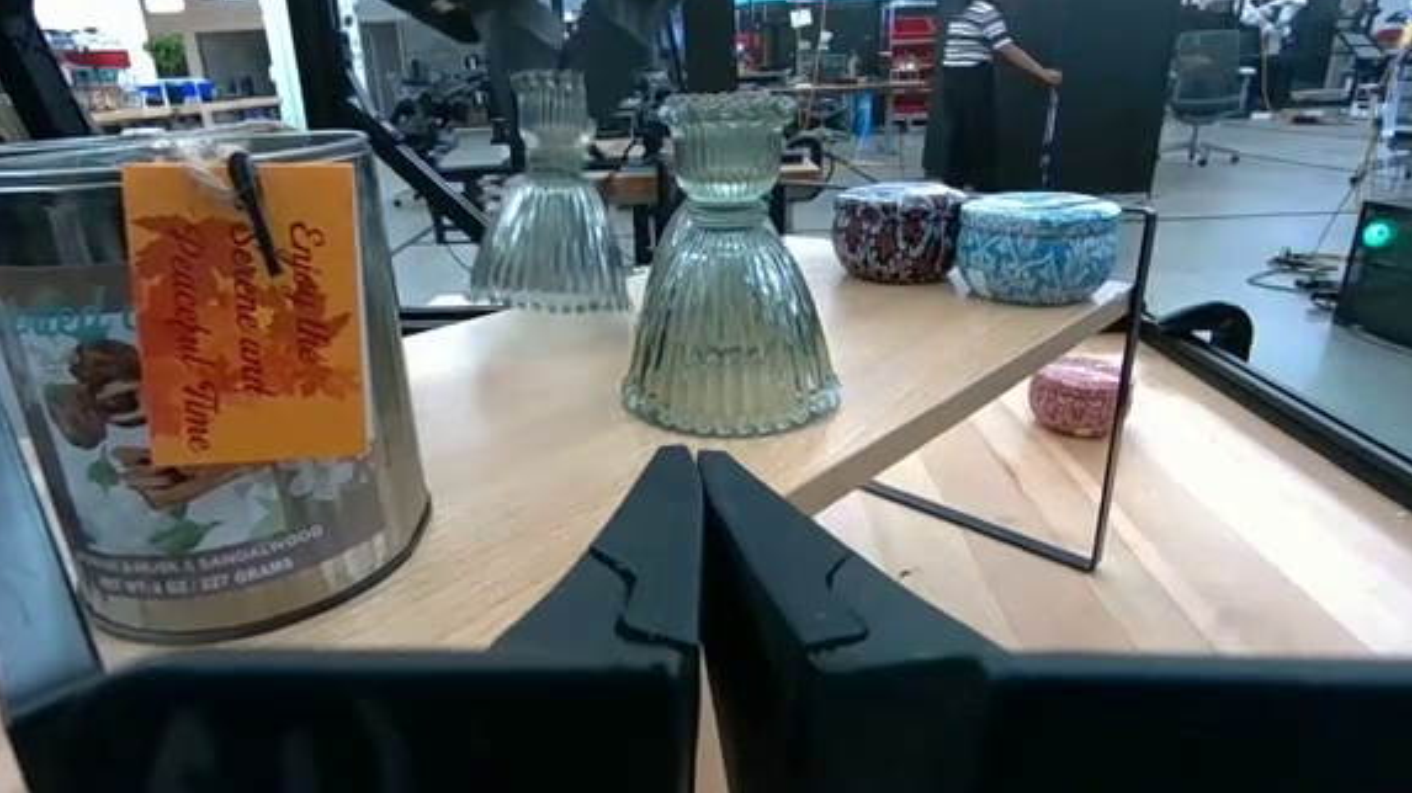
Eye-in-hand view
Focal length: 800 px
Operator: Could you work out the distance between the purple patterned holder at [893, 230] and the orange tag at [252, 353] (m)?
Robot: approximately 0.321 metres
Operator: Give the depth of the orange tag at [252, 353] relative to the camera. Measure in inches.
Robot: approximately 5.1 inches
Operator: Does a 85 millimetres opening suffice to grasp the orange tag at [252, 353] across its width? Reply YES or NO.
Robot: YES
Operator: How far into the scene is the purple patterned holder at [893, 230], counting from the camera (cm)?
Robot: approximately 38.3 centimetres
